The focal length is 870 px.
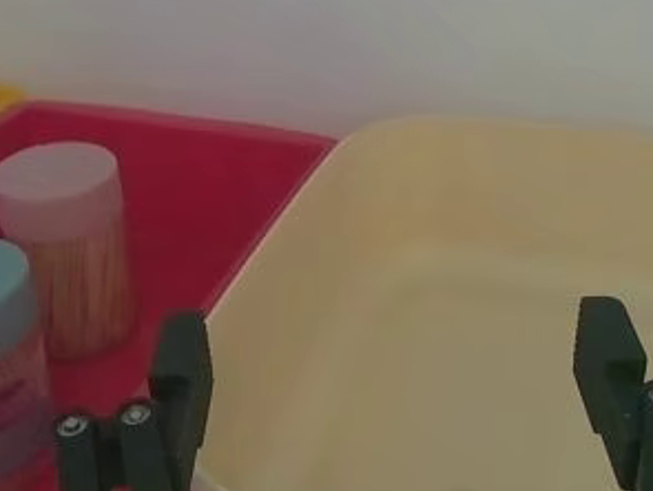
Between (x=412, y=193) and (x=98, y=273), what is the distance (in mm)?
152

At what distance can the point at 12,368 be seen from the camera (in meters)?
0.294

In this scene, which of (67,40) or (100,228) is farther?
(67,40)

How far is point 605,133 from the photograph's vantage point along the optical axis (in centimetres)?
37.9

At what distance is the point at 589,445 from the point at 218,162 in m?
0.210

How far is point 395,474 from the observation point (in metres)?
0.330

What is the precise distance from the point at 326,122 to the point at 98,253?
0.143 metres

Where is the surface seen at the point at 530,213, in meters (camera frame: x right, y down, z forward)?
(0.097, -0.016, 0.409)

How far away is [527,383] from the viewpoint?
0.364m

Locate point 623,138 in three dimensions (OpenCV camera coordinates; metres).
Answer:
(0.131, -0.048, 0.377)

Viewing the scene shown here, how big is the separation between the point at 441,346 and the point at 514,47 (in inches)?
5.50

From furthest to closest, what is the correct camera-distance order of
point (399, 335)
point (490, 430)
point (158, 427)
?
point (399, 335), point (490, 430), point (158, 427)

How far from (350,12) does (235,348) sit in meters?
0.190

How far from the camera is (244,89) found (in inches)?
17.86

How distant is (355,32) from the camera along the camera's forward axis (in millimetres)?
415

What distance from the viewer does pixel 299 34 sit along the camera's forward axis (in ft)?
1.398

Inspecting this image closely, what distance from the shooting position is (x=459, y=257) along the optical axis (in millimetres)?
429

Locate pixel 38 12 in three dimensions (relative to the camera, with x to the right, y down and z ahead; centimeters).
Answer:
(-15.8, -12.8, 47.2)

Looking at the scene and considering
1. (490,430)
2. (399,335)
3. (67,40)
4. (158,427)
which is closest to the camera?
(158,427)

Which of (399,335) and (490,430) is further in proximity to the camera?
(399,335)

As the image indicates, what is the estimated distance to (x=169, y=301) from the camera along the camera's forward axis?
41.5cm

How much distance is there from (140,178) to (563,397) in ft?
0.744
